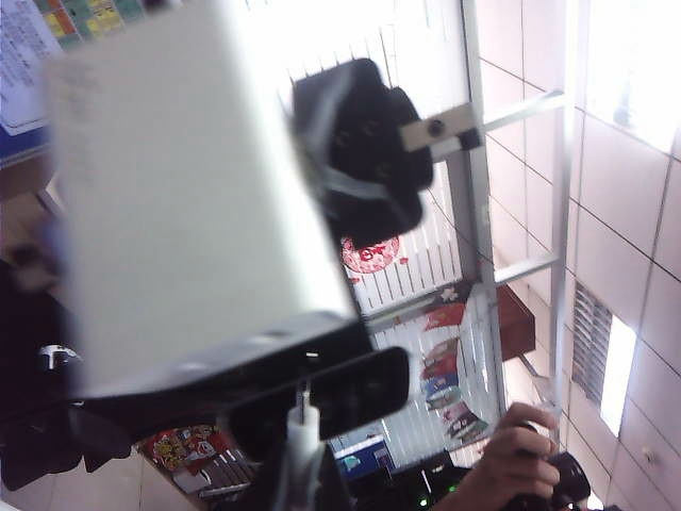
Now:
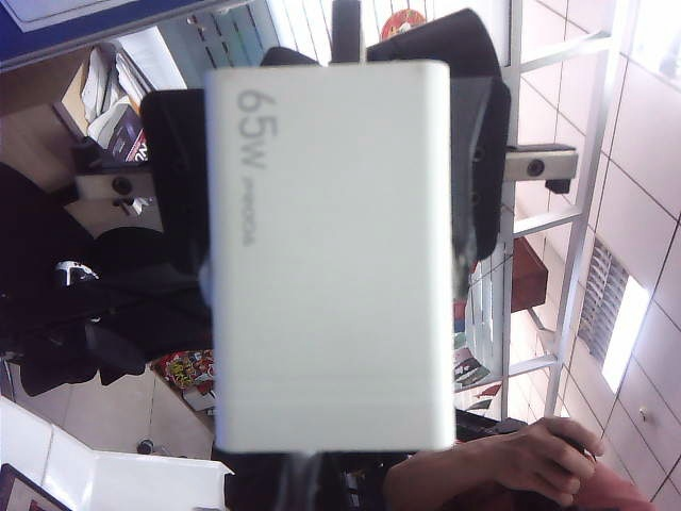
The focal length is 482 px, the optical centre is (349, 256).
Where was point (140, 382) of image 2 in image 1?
[128, 467]
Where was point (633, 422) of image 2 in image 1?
[639, 464]
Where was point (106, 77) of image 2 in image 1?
hidden
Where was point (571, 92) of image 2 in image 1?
[535, 145]
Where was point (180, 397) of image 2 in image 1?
[170, 480]
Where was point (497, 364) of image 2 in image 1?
[495, 416]
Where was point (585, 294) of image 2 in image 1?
[574, 337]
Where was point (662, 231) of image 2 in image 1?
[638, 270]
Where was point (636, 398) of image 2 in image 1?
[638, 439]
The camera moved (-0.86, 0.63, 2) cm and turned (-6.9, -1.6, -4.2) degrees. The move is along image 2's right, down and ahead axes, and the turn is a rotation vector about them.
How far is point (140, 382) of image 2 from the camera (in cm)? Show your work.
In image 1: (128, 467)
Lens distortion: small
Without the rotation = (128, 467) rotated by (6.9, 1.6, 4.2) degrees = (141, 384)
Parallax in y = 384 - 382 = 2 px, too small to triangulate
Depth by eye ≈ 220.7 cm
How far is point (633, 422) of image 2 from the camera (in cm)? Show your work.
In image 1: (639, 464)
Lens distortion: small
Without the rotation = (639, 464) rotated by (6.9, 1.6, 4.2) degrees = (630, 421)
Parallax in x = 630 - 633 = -3 px, too small to triangulate
Depth by eye ≈ 303.7 cm
